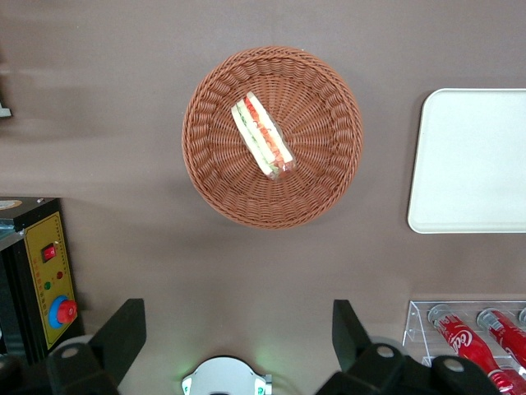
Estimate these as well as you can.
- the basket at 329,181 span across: 11.4 inches
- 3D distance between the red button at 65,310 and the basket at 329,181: 21.6 inches
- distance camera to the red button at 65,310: 23.6 inches
